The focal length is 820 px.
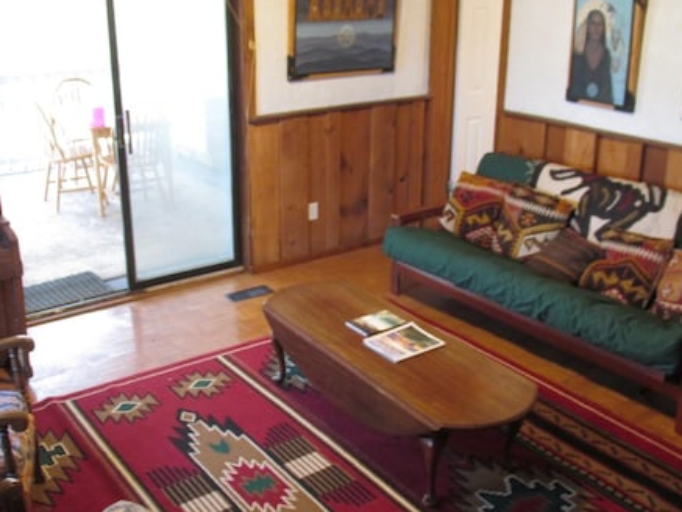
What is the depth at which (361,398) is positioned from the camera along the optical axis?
3.30 meters

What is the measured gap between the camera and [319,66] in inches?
207

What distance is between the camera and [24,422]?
8.97ft

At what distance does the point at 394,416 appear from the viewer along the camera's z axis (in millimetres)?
3125

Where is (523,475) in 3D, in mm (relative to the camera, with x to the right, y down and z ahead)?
(738, 886, 3347)

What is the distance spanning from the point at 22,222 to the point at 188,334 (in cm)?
243

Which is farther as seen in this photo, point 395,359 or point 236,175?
point 236,175

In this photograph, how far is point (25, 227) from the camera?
6183 mm

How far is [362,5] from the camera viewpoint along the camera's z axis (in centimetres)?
529

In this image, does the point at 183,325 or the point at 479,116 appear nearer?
the point at 183,325

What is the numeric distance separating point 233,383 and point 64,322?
1293 millimetres

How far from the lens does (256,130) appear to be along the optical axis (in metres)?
5.12

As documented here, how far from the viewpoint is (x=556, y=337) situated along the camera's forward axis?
4.12m

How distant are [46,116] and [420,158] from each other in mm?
2925

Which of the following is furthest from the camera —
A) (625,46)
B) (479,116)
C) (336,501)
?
(479,116)

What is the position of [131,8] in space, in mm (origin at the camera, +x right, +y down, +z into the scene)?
(-1181, -1397, 4618)

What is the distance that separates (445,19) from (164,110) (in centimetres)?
204

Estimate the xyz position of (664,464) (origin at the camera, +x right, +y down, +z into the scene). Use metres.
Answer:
(1.33, 0.86, 3.43)

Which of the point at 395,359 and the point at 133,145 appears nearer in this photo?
the point at 395,359

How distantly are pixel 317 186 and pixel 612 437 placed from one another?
104 inches

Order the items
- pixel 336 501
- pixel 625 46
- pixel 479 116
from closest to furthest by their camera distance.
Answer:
pixel 336 501
pixel 625 46
pixel 479 116

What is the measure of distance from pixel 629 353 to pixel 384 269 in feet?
6.85

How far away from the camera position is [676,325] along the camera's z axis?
3718mm
